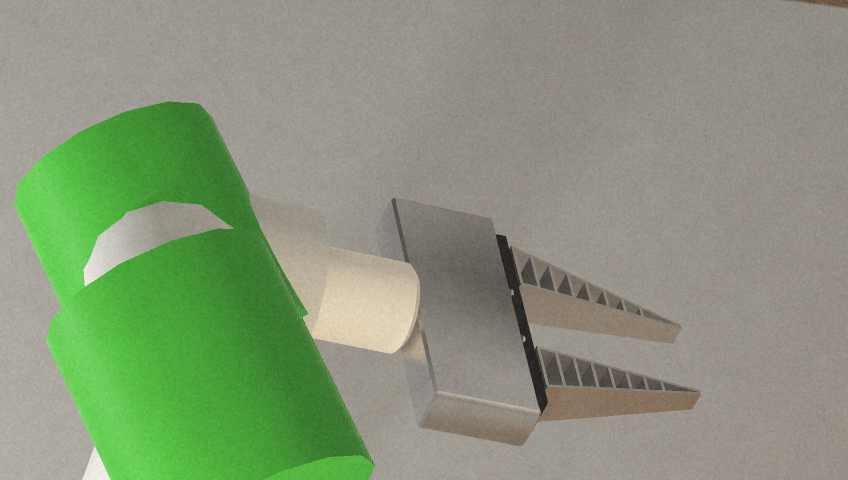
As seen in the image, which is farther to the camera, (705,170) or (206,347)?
(705,170)

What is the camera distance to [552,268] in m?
1.925

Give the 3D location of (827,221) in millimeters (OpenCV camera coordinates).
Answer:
(244, -11, 2319)

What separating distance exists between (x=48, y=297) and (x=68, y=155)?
52.5 centimetres

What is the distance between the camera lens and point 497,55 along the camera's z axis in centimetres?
236.0

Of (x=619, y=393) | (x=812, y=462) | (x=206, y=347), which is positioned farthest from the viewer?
(x=812, y=462)

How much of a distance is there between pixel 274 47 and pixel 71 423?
26.9 centimetres

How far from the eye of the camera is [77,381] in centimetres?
162.6

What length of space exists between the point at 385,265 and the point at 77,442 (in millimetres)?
478

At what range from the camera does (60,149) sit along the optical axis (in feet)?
5.890

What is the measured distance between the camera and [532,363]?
1858 mm

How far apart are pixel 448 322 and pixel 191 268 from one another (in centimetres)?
26.8

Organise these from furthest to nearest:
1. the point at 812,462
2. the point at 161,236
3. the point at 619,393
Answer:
1. the point at 812,462
2. the point at 619,393
3. the point at 161,236

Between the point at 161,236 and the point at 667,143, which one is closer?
the point at 161,236

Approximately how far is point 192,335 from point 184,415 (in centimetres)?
3.5

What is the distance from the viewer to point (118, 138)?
179.1 cm

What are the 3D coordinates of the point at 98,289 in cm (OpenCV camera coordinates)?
(-13.7, 2.1, 161.3)

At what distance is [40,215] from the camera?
180.4cm

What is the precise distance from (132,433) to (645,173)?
0.784 meters

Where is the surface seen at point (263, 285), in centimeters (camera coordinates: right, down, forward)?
(-6.8, 1.9, 162.6)

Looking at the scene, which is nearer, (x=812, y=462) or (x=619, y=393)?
(x=619, y=393)

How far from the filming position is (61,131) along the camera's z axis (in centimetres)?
234.6

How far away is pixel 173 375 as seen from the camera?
159.3 centimetres
